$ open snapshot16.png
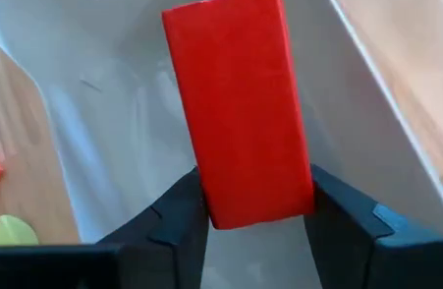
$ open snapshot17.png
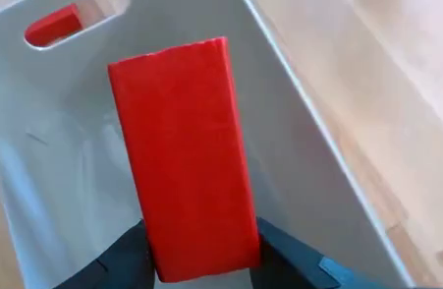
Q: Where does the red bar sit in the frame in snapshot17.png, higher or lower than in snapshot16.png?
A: lower
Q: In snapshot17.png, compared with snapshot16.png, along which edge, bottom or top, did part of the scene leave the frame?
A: bottom
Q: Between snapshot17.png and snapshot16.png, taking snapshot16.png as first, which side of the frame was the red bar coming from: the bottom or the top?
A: the top
